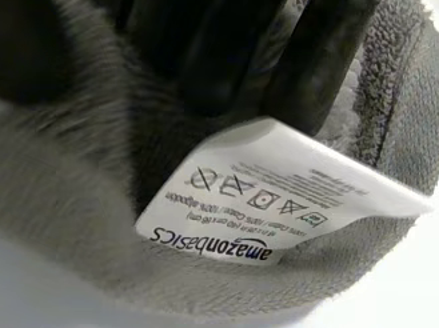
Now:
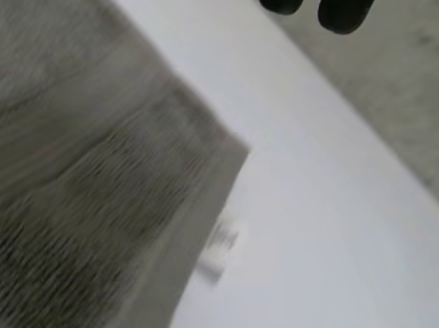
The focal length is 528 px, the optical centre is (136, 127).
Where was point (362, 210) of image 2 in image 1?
out of view
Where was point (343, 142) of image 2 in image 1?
out of view
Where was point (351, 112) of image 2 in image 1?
out of view
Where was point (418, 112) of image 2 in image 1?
out of view
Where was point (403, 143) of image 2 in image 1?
out of view
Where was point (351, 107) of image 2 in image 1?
out of view
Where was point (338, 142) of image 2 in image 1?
out of view
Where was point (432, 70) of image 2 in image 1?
out of view
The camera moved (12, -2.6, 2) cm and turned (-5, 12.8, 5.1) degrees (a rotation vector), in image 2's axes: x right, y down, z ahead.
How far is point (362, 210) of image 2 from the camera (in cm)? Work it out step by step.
In image 1: out of view, so can't triangulate
Estimated depth ≈ 46.1 cm
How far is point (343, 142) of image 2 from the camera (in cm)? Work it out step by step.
In image 1: out of view, so can't triangulate
Estimated depth ≈ 54.2 cm
